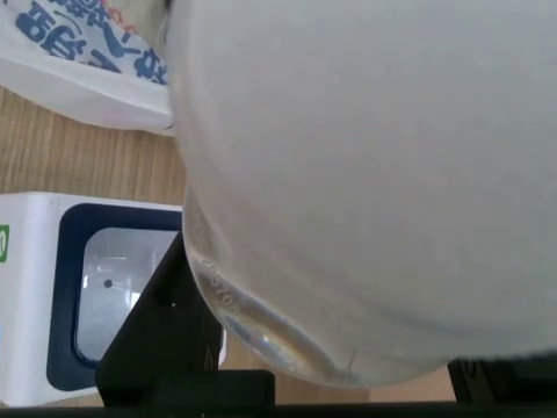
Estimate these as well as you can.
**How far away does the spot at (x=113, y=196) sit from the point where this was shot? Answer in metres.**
0.251 metres

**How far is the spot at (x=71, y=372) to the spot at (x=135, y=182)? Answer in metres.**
0.127 metres

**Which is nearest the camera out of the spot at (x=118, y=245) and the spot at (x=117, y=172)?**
The spot at (x=118, y=245)

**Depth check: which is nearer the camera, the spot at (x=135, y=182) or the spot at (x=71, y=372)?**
The spot at (x=71, y=372)

